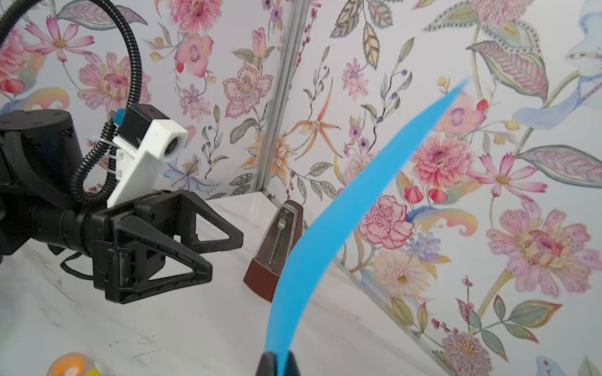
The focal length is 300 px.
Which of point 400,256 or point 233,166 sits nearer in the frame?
point 400,256

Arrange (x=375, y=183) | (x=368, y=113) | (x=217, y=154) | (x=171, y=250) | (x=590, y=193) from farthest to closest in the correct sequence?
(x=217, y=154)
(x=368, y=113)
(x=590, y=193)
(x=171, y=250)
(x=375, y=183)

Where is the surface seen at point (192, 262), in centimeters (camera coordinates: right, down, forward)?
(-8.7, 5.5, 22.9)

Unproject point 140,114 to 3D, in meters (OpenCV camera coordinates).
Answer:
(-0.130, -0.055, 0.233)

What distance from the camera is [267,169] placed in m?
1.045

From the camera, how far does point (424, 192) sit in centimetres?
68.4

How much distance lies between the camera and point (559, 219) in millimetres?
528

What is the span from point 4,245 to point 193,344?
346 millimetres

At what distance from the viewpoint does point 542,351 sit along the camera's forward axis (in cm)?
56.1

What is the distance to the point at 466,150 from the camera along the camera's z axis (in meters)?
0.617

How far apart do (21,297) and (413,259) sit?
78.4 centimetres

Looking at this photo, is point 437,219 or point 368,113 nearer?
point 437,219

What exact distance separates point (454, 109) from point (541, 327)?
0.399 meters

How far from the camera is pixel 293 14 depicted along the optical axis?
868 millimetres

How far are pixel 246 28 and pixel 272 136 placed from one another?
1.017 feet

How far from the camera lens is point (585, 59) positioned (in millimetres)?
490

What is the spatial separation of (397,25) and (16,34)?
30.03 inches

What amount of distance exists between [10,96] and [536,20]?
957 millimetres

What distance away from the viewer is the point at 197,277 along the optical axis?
0.758 ft

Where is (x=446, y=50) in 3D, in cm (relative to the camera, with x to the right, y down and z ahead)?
(28.2, -25.2, 62.6)

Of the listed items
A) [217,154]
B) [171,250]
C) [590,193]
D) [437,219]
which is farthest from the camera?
[217,154]

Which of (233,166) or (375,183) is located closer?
(375,183)

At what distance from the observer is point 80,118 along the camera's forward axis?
25.42 inches
